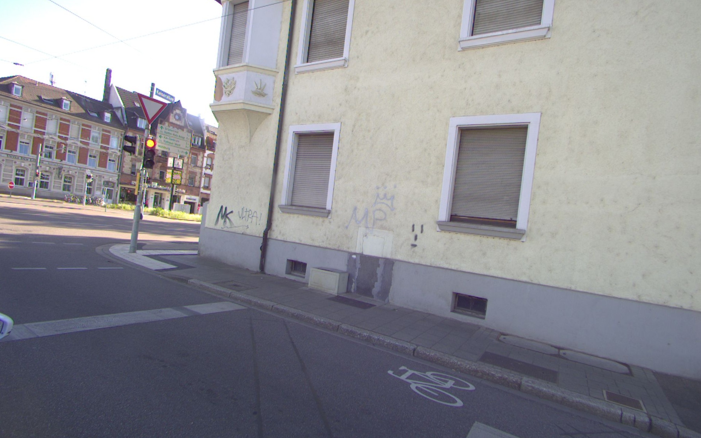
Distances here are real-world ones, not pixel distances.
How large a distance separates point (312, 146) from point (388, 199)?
253cm

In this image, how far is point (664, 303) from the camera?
5.06 meters

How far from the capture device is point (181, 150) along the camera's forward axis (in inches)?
434

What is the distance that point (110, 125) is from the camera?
5310cm

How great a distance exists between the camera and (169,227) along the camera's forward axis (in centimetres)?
2315

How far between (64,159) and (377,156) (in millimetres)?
57146

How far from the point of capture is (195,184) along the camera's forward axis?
65.7 metres

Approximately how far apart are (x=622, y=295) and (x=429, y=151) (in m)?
3.83

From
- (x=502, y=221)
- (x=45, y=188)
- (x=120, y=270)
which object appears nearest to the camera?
(x=502, y=221)

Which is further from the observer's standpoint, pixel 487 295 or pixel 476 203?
pixel 476 203

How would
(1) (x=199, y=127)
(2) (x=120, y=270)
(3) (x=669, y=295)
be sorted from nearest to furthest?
(3) (x=669, y=295) < (2) (x=120, y=270) < (1) (x=199, y=127)

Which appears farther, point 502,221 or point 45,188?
point 45,188

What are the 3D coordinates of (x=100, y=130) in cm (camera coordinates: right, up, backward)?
(-3591, 1219, -5223)

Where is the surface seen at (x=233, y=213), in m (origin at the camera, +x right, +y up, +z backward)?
(-3.17, 0.13, -9.81)

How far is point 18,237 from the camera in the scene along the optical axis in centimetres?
1029

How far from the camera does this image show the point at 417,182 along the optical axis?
23.4 feet

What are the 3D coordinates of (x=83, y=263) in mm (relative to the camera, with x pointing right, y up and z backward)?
(-5986, -958, -8107)

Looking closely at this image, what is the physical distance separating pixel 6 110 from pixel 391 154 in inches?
2232

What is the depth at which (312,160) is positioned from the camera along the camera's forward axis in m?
8.77

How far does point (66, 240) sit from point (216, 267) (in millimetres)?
5645

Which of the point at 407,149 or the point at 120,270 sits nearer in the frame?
the point at 407,149

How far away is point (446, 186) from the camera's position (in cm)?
682

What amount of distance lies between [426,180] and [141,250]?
29.1 ft
